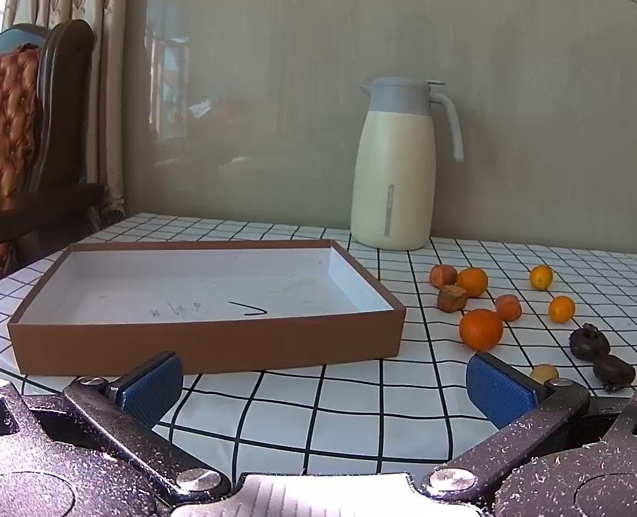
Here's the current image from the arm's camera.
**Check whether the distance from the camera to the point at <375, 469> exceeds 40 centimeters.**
no

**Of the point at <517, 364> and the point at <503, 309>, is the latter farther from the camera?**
yes

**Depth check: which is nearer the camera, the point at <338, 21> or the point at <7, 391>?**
the point at <7, 391>

